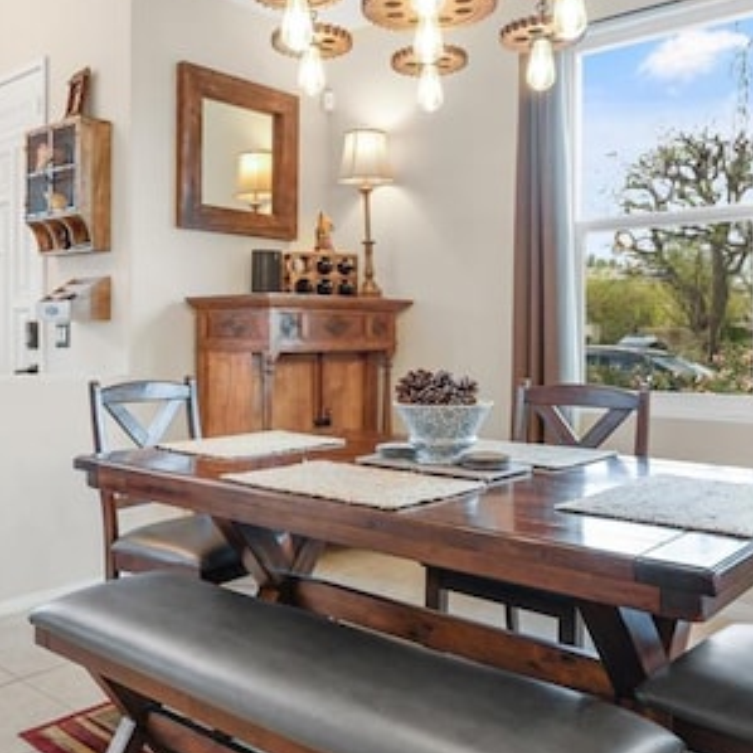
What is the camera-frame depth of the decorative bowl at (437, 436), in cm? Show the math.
Opposite edges: (395, 409), (491, 407)
Real span across the line of sight ≈ 24.5 cm
Span in the image = √((491 - 395)² + (409 - 407)²) = 96 px
Focal length ≈ 830 px
Depth = focal length · real span / span in the image = 830 · 24.5 / 96 = 211.8 cm
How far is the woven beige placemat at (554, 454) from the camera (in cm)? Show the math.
Opposite edges: (474, 448), (606, 459)
Real span across the line of sight ≈ 36.5 cm
Span in the image = √((606 - 474)² + (459 - 448)²) = 132 px
Depth = focal length · real span / span in the image = 830 · 36.5 / 132 = 229.5 cm
